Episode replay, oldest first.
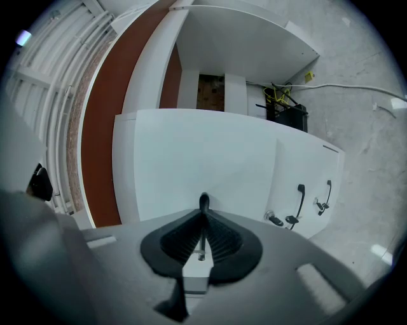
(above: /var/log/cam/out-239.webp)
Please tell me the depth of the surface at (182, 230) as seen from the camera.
68mm

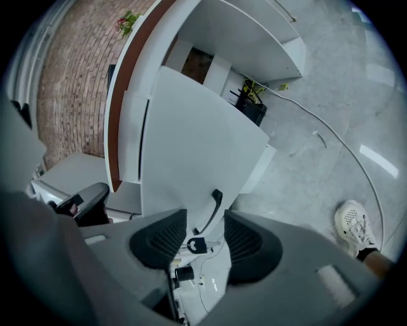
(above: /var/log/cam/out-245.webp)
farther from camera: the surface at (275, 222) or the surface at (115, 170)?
the surface at (115, 170)

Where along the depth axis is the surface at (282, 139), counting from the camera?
502mm

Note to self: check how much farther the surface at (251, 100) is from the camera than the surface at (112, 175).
399mm

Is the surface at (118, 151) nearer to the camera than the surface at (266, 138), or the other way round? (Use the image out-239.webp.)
the surface at (266, 138)

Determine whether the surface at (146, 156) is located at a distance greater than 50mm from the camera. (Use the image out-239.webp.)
yep

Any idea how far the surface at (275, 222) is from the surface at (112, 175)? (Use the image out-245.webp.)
437mm

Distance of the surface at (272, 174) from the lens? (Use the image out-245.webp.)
532mm

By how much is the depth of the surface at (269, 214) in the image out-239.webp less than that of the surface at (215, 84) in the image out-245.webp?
520mm

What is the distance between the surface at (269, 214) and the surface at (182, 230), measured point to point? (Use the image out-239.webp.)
166mm

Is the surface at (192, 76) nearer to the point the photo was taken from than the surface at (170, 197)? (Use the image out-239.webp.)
nope

